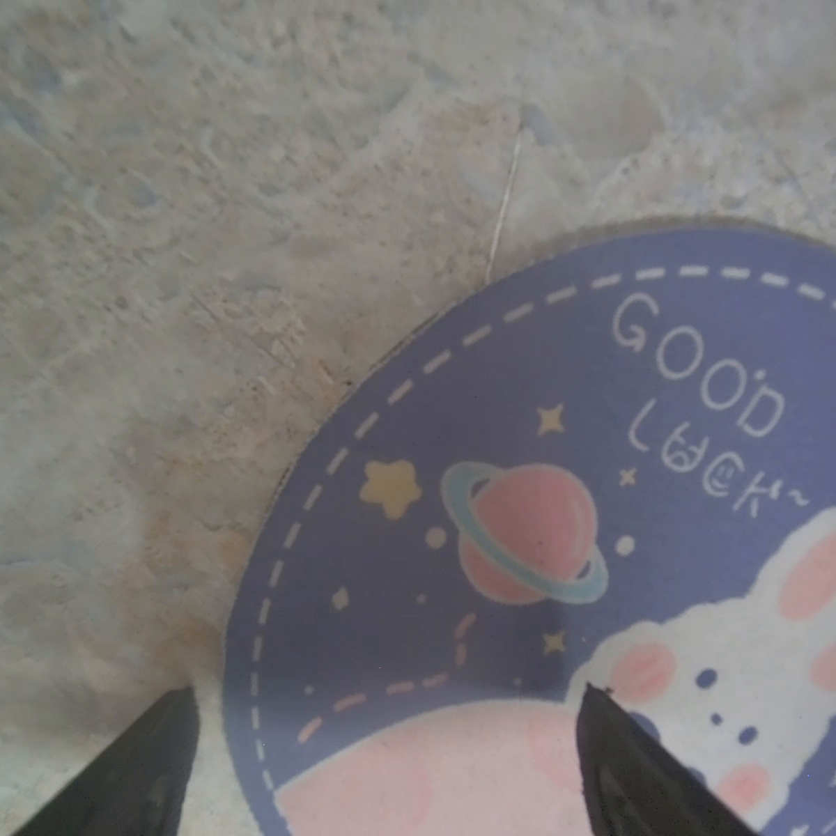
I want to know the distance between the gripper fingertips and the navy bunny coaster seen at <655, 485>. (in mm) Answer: 65
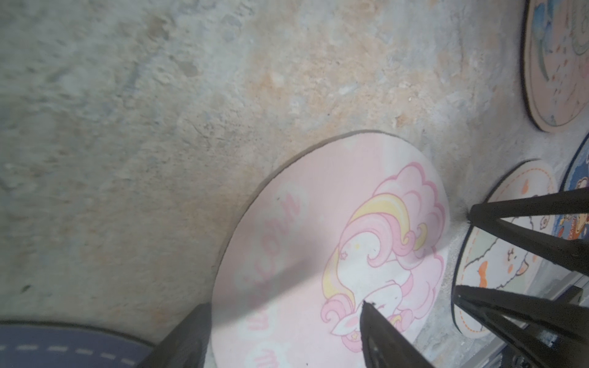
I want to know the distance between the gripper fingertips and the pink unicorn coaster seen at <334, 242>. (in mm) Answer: 39
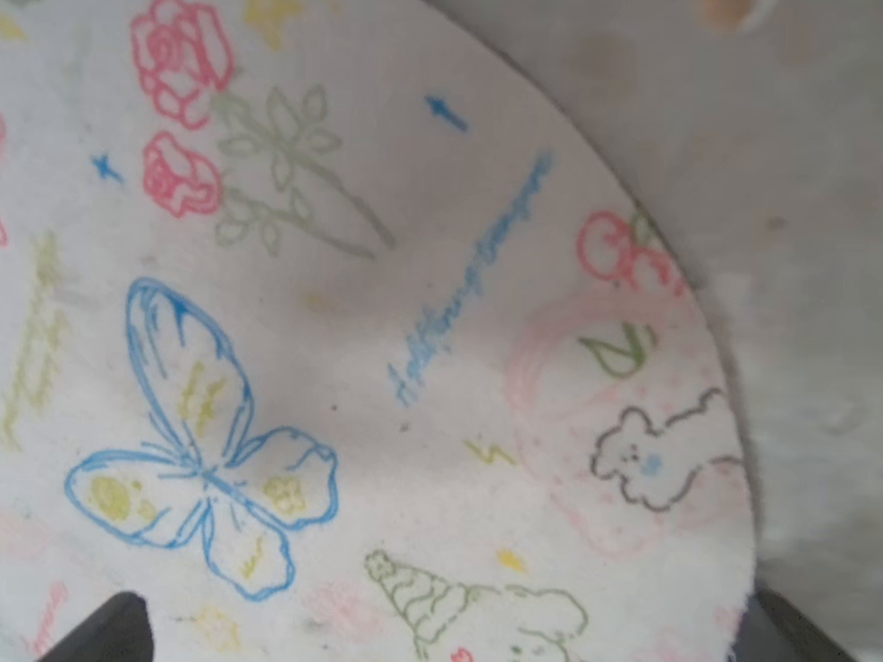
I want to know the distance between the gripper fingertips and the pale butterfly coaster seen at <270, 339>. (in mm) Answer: 49
